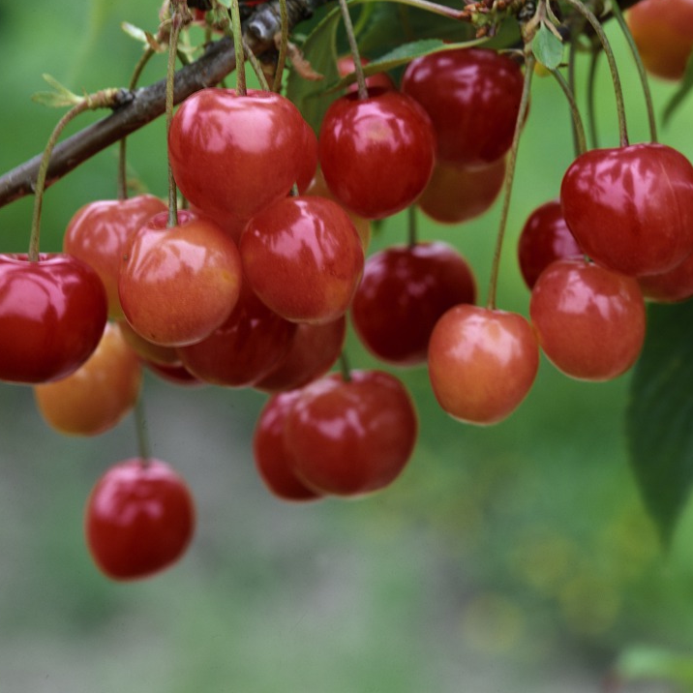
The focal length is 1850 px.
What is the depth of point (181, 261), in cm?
24.9
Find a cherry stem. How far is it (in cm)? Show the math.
Location: (509, 181)
Edges: (490, 309), (528, 50)
Size in pixels = √((528 - 490)² + (309 - 50)²) = 262 px
True size ≈ 3.7 cm
Depth = focal length × true size / size in pixels = 1850 × 3.7 / 262 = 26.1 cm
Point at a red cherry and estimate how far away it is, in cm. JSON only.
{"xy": [32, 316], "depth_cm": 25.5}
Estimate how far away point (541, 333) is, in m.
0.27
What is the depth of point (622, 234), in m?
0.25
